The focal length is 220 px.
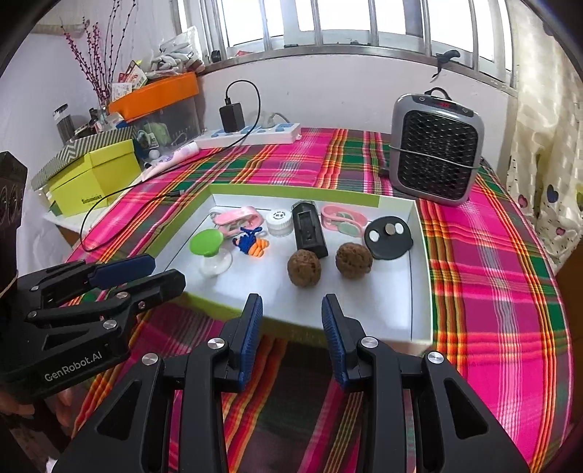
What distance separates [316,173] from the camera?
12.54 inches

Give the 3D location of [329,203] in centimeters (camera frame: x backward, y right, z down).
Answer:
(-22.6, 4.1, -4.2)

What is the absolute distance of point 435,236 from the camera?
8.04 inches

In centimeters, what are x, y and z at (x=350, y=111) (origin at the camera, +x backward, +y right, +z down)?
(-48.8, 15.6, -34.0)

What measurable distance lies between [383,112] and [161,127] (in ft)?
1.892

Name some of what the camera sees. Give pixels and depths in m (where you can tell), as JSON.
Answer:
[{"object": "black oblong case", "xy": [308, 233], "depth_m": 0.196}, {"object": "black disc", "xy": [388, 237], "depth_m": 0.186}, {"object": "grey fan heater", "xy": [435, 148], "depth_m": 0.195}, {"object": "yellow-green box", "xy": [98, 174]}, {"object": "orange bin", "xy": [157, 92], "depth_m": 0.388}]

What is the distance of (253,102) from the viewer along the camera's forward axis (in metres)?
0.539

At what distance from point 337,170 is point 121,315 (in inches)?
12.47

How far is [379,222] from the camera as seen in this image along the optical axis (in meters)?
0.194

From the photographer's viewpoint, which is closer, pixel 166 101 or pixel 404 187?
pixel 404 187

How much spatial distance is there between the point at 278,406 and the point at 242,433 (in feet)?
0.106

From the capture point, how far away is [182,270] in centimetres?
20.8

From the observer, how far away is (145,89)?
36.7cm

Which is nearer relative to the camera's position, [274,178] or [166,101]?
[274,178]

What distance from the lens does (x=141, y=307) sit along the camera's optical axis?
0.333 feet

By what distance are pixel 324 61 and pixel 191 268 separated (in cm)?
54.9

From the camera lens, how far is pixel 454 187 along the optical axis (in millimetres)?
209

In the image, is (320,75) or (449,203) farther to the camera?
(320,75)
